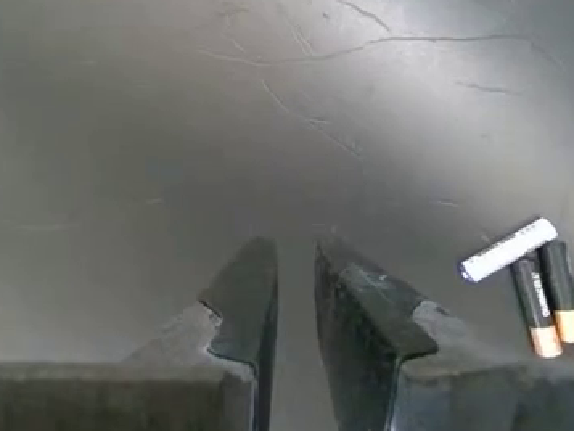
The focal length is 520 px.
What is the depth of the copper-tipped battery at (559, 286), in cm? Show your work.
Physical span ≈ 4.7 cm
Edge pixels: (550, 241), (571, 342)
Span in pixels = sqrt((571 - 550)^2 + (342 - 241)^2) = 103 px
Distance from the camera = focal length * physical span / span in pixels = 520 * 4.7 / 103 = 23.7 cm
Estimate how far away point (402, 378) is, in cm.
6.0
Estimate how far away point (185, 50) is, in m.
0.281
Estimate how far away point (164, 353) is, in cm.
6.1
